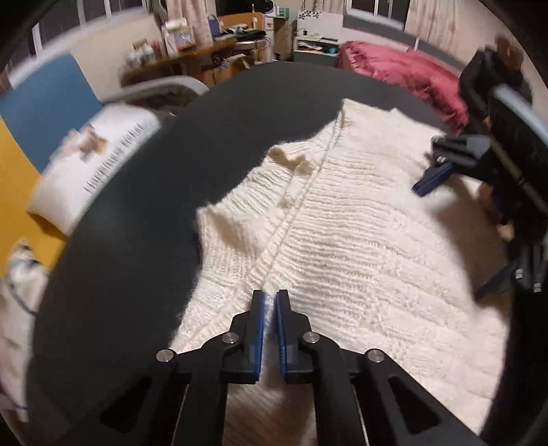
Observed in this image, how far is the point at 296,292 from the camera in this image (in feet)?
0.407

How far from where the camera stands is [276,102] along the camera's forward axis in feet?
0.983

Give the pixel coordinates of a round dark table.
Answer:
[137,223]

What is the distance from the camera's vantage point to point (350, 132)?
228mm

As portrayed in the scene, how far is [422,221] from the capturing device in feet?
0.470

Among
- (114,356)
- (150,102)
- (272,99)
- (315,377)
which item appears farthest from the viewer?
(150,102)

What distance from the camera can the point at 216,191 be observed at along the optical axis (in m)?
0.194

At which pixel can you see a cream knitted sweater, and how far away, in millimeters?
(360, 247), 134 millimeters

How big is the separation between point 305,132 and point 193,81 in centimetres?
52.3

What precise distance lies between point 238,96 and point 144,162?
219 mm

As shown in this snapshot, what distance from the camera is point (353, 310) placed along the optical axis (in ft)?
0.366

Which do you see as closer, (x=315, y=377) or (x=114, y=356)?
(x=315, y=377)

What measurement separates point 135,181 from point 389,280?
279 millimetres

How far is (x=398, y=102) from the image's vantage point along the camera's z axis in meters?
0.328

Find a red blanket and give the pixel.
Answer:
[404, 72]

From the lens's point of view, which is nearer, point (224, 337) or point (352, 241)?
point (224, 337)

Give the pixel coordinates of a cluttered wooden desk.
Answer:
(206, 51)

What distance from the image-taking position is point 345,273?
124 mm

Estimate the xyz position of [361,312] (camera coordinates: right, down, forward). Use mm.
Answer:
(54, 43, 110)

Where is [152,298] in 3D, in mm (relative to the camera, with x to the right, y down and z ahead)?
(-92, 46, 143)
